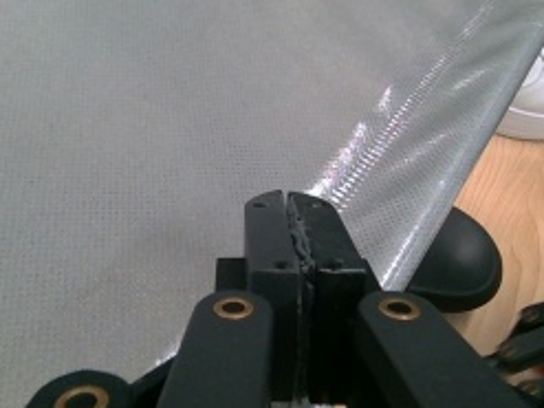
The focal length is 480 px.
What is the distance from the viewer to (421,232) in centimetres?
11.0

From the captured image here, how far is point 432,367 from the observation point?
0.205 feet

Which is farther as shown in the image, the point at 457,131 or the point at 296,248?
the point at 457,131

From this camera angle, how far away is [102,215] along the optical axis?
142 mm

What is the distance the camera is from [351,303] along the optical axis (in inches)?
3.24

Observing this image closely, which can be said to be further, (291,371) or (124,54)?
(124,54)

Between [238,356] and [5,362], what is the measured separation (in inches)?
2.69

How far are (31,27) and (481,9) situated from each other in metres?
0.171

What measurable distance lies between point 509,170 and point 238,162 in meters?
0.364

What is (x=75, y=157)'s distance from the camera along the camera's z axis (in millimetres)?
147

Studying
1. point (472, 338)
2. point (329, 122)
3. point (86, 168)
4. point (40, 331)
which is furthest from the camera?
point (472, 338)

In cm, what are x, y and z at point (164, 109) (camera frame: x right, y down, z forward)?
(-3.7, -3.2, 16.2)

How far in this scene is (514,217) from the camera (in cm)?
41.8

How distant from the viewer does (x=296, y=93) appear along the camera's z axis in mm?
175

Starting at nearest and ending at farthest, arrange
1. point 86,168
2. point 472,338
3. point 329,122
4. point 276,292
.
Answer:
point 276,292, point 86,168, point 329,122, point 472,338

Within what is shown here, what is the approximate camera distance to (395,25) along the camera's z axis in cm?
19.3

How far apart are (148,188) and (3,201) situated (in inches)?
1.67

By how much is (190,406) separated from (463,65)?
0.160 m

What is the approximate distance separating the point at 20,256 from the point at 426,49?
0.524ft

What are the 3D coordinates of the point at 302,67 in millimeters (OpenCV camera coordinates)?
(11, -50, 180)

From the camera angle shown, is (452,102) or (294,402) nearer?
(294,402)

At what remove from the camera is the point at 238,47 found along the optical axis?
17.8cm

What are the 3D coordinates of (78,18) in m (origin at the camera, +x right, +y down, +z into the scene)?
(-0.068, -0.064, 0.165)
